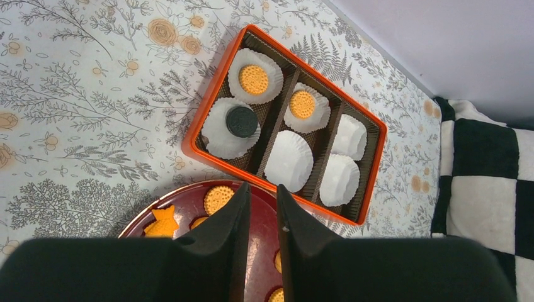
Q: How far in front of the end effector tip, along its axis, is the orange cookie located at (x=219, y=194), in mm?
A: 120
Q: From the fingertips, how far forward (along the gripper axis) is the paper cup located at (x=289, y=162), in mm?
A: 197
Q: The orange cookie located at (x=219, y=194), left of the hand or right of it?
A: left
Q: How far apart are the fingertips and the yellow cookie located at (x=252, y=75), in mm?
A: 307
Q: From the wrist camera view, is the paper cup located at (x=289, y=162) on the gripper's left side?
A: No
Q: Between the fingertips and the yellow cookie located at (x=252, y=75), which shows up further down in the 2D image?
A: The fingertips
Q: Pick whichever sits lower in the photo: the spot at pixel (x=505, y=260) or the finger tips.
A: The spot at pixel (x=505, y=260)
